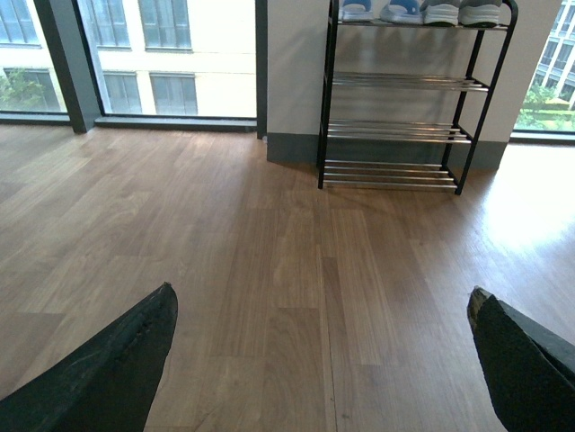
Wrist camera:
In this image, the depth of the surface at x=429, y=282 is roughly 84 cm.
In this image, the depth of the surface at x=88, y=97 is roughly 157 cm.
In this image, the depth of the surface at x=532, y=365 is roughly 8 cm.
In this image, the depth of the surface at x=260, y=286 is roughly 81 cm.
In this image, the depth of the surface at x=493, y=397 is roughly 9 cm.
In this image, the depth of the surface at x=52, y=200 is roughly 111 cm.
